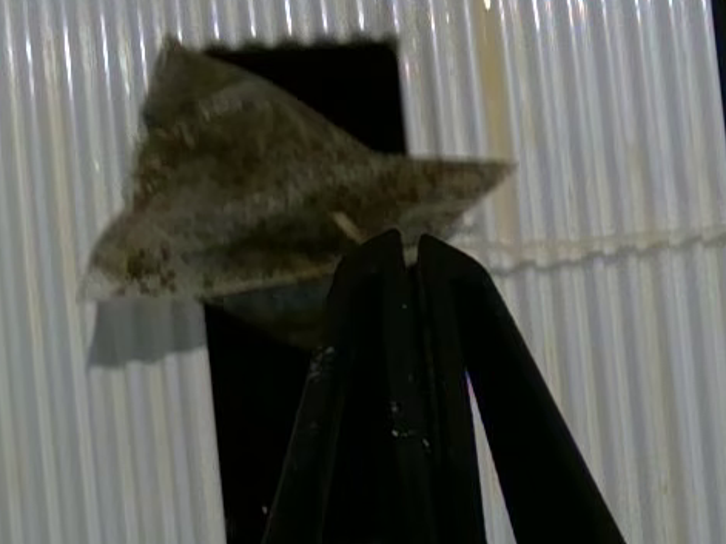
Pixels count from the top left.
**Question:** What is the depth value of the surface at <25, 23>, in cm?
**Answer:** 13.8

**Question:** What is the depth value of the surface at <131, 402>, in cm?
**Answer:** 13.7

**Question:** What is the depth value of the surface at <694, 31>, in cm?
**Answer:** 15.2

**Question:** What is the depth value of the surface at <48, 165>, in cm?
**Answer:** 13.7

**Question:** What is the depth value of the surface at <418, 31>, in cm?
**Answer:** 14.7

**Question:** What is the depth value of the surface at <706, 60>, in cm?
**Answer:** 15.0

